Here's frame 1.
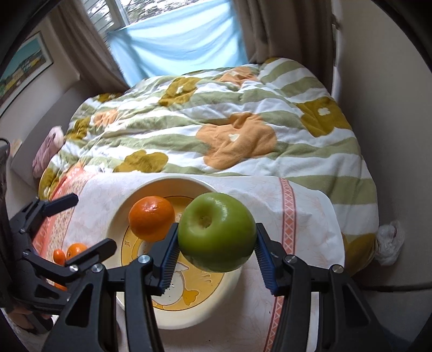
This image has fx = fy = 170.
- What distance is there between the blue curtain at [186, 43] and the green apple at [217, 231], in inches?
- ~56.1 inches
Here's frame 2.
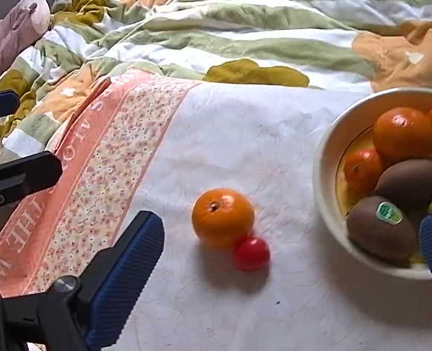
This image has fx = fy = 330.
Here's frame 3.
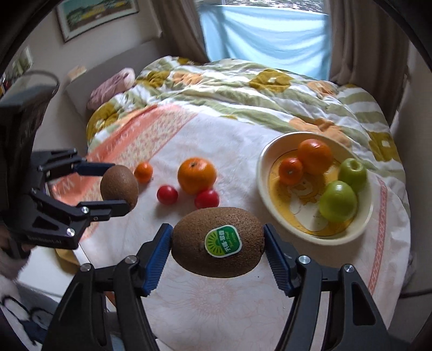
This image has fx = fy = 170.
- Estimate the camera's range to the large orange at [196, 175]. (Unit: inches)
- ~8.8 inches
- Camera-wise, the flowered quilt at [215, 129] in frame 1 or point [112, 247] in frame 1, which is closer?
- point [112, 247] in frame 1
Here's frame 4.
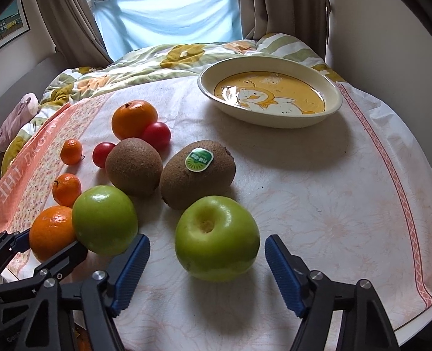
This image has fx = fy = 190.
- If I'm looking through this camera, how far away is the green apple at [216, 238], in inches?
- ~3.5 inches
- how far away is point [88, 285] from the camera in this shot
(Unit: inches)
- ~2.1 inches
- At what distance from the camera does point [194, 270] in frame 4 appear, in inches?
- ~3.6 inches
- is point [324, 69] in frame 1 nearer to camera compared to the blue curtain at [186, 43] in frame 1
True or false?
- true
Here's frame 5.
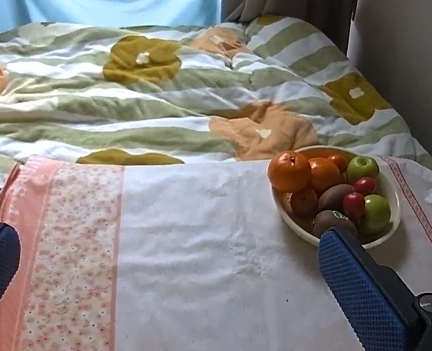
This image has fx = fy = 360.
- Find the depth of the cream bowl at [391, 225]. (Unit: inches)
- ~17.7 inches
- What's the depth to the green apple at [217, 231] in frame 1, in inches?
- ~3.3 inches
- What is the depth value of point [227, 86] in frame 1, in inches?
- ~26.2 inches
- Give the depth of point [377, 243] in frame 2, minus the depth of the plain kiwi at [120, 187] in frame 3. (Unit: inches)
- 2.7 inches
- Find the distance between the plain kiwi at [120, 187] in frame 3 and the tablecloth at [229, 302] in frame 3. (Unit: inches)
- ~7.1 inches
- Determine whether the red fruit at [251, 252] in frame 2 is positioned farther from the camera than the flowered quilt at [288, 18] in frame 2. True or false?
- false
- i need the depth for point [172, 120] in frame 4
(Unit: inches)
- ~9.1 inches
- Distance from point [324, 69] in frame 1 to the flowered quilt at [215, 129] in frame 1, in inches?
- ~36.1 inches
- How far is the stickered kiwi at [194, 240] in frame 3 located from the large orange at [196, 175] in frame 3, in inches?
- ~5.5 inches
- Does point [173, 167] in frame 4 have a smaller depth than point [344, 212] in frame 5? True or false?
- true
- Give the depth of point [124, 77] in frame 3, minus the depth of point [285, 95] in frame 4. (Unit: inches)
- 23.4 inches
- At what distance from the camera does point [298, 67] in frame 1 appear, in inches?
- ~23.3 inches
